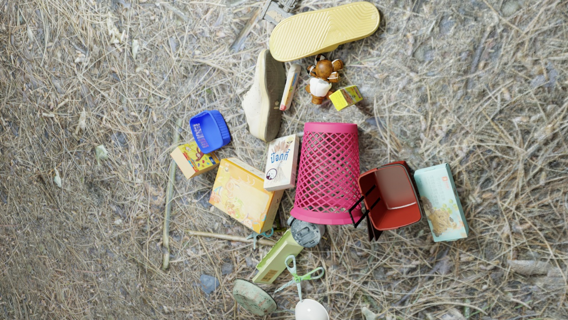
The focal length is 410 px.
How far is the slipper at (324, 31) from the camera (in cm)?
96.3
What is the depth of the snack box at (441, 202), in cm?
94.5
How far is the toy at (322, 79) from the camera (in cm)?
100.2
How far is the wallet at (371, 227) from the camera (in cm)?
100.7
